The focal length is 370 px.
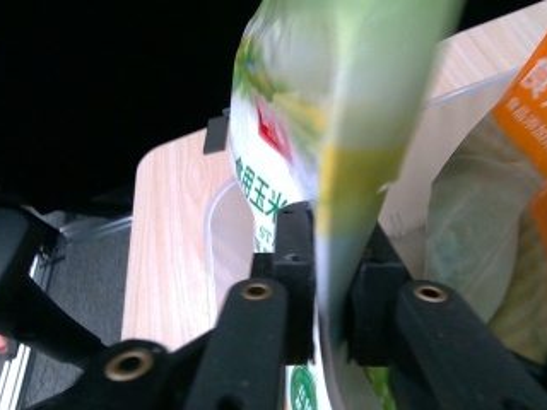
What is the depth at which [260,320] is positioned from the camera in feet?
0.205

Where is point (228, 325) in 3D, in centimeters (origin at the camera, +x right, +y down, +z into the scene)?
(-0.7, 2.0, 6.1)

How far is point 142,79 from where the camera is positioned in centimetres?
82.4

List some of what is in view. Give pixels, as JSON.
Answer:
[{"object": "pouch", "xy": [325, 128]}]

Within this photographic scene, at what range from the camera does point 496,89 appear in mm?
171

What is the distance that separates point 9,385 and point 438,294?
1347mm

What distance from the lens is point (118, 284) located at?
1.132 m

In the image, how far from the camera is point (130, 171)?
1058 mm

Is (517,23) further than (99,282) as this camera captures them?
No

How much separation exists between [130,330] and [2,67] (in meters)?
0.753

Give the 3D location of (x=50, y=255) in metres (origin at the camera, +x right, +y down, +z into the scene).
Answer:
(-0.763, 0.173, 1.291)

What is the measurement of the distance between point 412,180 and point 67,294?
1.237m

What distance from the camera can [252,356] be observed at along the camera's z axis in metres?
0.054

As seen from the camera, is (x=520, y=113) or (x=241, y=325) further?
(x=520, y=113)

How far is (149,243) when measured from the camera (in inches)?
12.20

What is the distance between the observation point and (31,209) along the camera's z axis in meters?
1.126

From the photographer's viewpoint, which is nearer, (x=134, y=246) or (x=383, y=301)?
(x=383, y=301)
